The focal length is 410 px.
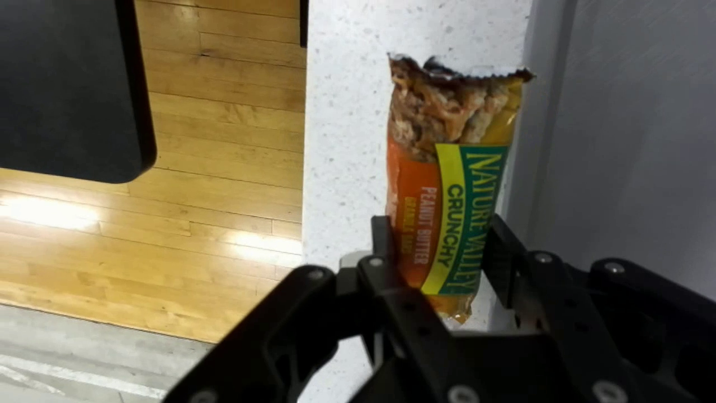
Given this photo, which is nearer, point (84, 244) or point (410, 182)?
point (410, 182)

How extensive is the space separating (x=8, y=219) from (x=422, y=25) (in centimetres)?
178.8

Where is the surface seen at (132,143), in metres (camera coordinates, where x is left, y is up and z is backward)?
(0.129, 0.030, -0.231)

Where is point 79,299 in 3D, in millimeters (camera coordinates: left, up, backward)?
(1074, -392, -1555)

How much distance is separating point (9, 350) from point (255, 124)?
1.604 meters

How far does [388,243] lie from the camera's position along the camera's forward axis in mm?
142

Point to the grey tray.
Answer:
(626,140)

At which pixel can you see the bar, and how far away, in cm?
(447, 168), 13.4 cm

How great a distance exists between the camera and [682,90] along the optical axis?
17.7cm

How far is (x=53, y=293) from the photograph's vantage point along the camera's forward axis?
156.0 centimetres

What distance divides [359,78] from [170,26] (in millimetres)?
1076

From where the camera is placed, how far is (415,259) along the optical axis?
0.152 meters

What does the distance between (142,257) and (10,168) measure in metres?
1.315

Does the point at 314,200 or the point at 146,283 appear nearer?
the point at 314,200

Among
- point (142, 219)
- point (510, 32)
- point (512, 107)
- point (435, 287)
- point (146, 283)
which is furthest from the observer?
point (146, 283)

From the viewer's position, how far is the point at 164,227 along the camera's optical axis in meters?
1.355

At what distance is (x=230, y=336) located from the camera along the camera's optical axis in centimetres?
9.3

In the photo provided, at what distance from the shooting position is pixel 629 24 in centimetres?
16.9

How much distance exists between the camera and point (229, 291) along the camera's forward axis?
4.726 feet
